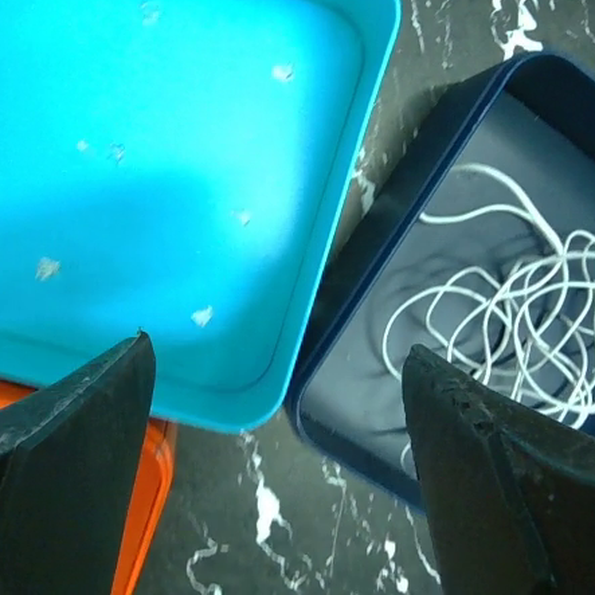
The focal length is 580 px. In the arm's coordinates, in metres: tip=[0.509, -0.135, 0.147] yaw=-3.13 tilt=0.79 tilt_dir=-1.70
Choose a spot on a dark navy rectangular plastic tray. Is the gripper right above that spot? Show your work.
Dark navy rectangular plastic tray: at (532, 121)
Going straight down, the gripper lands at: (239, 291)
Gap right in the image ≈ 0.143 m
Gap up in the image ≈ 0.081 m
Image right, in the arm's axes = (cos(yaw), sin(yaw)) = (cos(-3.13), sin(-3.13)) = (-1.000, -0.012)
Image up, in the arm's axes = (-sin(yaw), cos(yaw)) = (0.012, -1.000)
Move = gap right × image right + gap up × image up = 0.143 × (-1.000, -0.012) + 0.081 × (0.012, -1.000) = (-0.142, -0.083) m
New position = tip + move = (0.509, -0.135) + (-0.142, -0.083) = (0.367, -0.218) m
Length of the move = √((-0.142)² + (-0.083)²) = 0.164 m
Lined up (within 0.02 m)? 0.164 ≥ 0.02, so no
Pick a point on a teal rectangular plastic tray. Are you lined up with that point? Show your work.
Teal rectangular plastic tray: at (93, 110)
Going straight down, the gripper lands at: (239, 291)
Gap right in the image ≈ -0.064 m
Gap up in the image ≈ 0.081 m
Image right, in the arm's axes = (cos(yaw), sin(yaw)) = (cos(-3.13), sin(-3.13)) = (-1.000, -0.012)
Image up, in the arm's axes = (-sin(yaw), cos(yaw)) = (0.012, -1.000)
Move = gap right × image right + gap up × image up = -0.064 × (-1.000, -0.012) + 0.081 × (0.012, -1.000) = (0.065, -0.080) m
New position = tip + move = (0.509, -0.135) + (0.065, -0.080) = (0.574, -0.215) m
Length of the move = √(0.065² + (-0.080)²) = 0.103 m
Lined up (within 0.02 m)? 0.103 ≥ 0.02, so no
